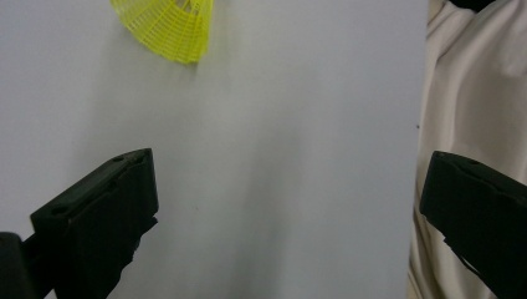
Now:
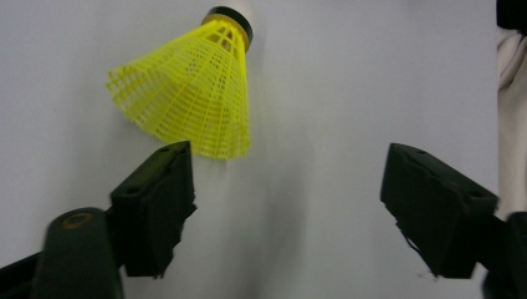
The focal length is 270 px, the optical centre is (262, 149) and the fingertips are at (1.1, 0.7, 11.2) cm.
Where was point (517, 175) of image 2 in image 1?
[446, 114]
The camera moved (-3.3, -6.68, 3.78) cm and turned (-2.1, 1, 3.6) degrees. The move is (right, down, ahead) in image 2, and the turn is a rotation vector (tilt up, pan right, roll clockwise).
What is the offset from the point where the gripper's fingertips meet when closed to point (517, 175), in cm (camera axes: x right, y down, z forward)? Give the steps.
Match in image 1: (446, 114)
Lens distortion: small
Corrected for the turn = (446, 114) rotated by (2.1, -1, -3.6) degrees = (437, 93)
Parallax in y = 93 - 175 = -82 px
Pixels from centre = 93 - 149 = -56 px
Depth = (focal length * move down - pixels from centre * move ahead) / parallax = (270 * (-6.68) - (-56) * 3.78) / (-82) = (-1803.6 - (-211.68)) / (-82) = -1591.92 / (-82) = 19.4 cm
Right of the camera: about 18.5 cm
Down from the camera: about 1.9 cm
Offset = (right, down, depth) - fingertips = (18.5, 1.9, 19.4) - (1.1, 0.7, 11.2) = (17.4, 1.2, 8.2) cm
Between the fingers? no
